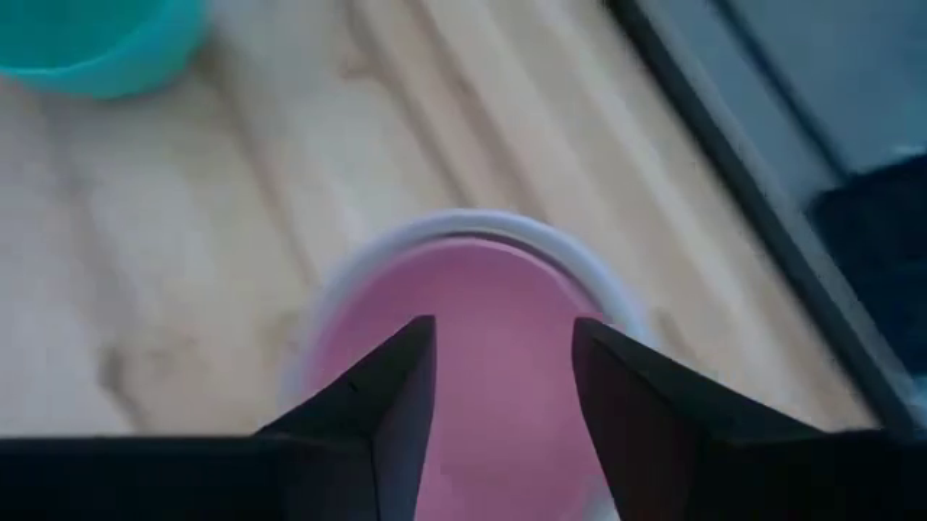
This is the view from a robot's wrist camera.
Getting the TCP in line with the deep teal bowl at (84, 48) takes twenty-seven centimetres to the left and eight centimetres up.
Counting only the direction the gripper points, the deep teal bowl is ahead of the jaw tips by twenty-six centimetres.
